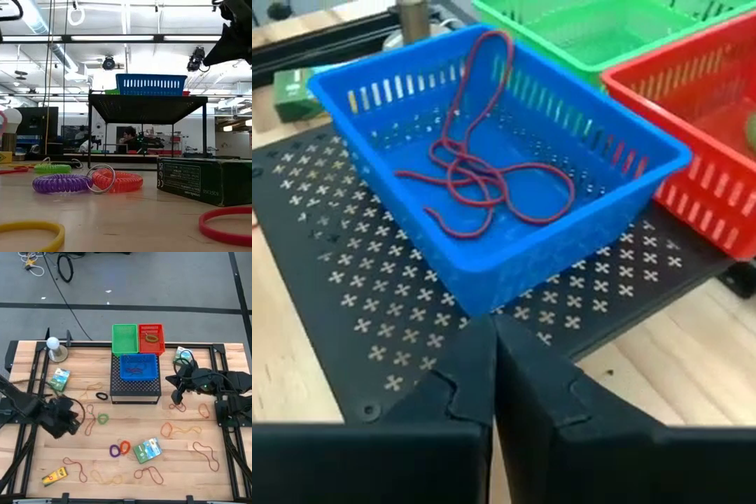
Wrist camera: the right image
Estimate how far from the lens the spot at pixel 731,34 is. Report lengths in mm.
273

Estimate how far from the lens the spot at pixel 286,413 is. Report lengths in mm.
301

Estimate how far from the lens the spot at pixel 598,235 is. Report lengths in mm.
209

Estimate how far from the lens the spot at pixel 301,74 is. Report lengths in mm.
538

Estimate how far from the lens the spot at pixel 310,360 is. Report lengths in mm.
328

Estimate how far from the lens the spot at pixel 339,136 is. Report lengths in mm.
283

